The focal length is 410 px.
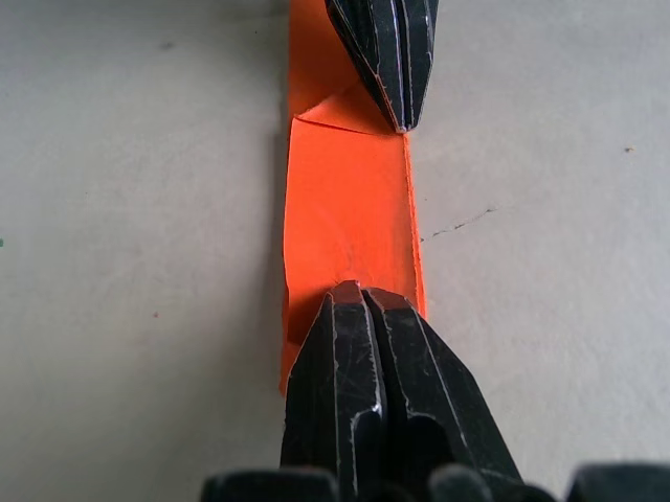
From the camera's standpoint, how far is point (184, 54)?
139mm

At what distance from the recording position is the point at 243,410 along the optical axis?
0.096 m

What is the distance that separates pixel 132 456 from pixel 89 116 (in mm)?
101

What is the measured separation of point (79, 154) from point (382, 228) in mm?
94

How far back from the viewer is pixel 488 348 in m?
0.103

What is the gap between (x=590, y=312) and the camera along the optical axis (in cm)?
10.8

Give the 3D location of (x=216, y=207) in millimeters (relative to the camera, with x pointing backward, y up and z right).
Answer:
(-117, 12, -34)

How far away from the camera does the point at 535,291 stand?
0.110 meters

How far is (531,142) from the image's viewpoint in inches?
5.10

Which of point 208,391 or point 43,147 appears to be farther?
point 43,147

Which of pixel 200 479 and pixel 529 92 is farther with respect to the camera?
pixel 529 92

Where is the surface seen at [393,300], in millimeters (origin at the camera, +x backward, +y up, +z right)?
(-91, -12, 13)

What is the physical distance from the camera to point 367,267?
0.109 m

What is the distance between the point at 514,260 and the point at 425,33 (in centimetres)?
6.7

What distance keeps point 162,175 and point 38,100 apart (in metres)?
0.052

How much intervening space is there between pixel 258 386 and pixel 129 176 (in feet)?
0.237

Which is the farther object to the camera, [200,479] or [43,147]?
[43,147]

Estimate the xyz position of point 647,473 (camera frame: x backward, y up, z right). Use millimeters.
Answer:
(-39, -22, 30)

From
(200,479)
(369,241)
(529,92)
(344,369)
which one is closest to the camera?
(344,369)

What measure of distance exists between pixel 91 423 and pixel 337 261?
69 mm

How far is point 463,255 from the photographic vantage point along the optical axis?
113 mm

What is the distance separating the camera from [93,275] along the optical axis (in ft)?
0.354

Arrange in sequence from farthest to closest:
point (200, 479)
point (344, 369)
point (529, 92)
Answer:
point (529, 92)
point (200, 479)
point (344, 369)
